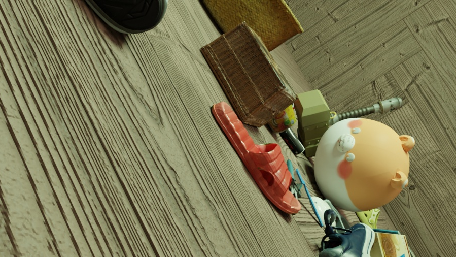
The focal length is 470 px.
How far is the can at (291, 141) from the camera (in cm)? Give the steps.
Edges: (284, 130), (301, 153)
True span across the view ≈ 7.7 cm
Span in pixels = sqrt((301 - 284)^2 + (153 - 130)^2) = 29 px
Distance from the camera = focal length * true span / span in pixels = 470 * 7.7 / 29 = 124.8 cm
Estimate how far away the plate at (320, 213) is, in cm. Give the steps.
Edges: (314, 196), (324, 227)
True span across the view ≈ 8.1 cm
Span in pixels = sqrt((324 - 314)^2 + (227 - 196)^2) = 33 px
Distance from the camera = focal length * true span / span in pixels = 470 * 8.1 / 33 = 115.4 cm
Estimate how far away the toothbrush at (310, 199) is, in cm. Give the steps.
Edges: (295, 168), (323, 226)
True span across the view ≈ 14.2 cm
Span in pixels = sqrt((323 - 295)^2 + (226 - 168)^2) = 64 px
Distance from the camera = focal length * true span / span in pixels = 470 * 14.2 / 64 = 104.3 cm
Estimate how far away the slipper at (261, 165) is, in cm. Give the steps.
Edges: (225, 102), (296, 213)
True span across the view ≈ 23.8 cm
Span in pixels = sqrt((296 - 225)^2 + (213 - 102)^2) = 132 px
Distance from the camera = focal length * true span / span in pixels = 470 * 23.8 / 132 = 84.7 cm
